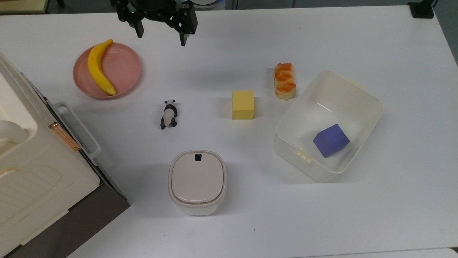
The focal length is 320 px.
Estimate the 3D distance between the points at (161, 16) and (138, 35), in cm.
10.2
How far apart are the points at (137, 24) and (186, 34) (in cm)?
10.0
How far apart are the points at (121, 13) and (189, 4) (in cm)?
13.9
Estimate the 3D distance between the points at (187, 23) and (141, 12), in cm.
8.4
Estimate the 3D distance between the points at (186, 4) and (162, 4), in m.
0.048
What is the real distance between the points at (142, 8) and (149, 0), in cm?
2.4
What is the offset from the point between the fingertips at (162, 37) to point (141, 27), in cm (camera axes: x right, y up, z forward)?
-4.2, 1.8, -1.0
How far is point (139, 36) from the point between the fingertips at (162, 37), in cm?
4.8
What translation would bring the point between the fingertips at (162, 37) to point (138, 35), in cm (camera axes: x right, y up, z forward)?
-4.8, 0.3, -0.9
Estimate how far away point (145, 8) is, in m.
0.547
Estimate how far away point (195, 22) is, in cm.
61.9
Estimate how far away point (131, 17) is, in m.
0.628
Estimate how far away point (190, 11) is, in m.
0.585
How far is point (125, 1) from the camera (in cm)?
59.0
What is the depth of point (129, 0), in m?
0.586
